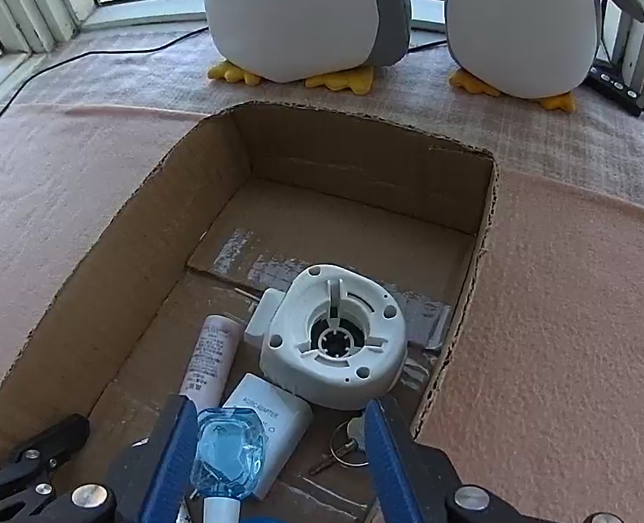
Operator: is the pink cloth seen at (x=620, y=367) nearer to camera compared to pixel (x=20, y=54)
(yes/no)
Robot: Yes
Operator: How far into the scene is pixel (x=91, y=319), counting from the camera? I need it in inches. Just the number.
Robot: 8.7
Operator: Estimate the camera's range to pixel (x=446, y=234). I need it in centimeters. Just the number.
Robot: 26.6
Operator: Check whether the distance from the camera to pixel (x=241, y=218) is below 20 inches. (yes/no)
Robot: Yes
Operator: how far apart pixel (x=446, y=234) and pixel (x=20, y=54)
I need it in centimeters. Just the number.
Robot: 64.2
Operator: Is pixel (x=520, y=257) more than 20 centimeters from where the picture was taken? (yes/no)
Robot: Yes
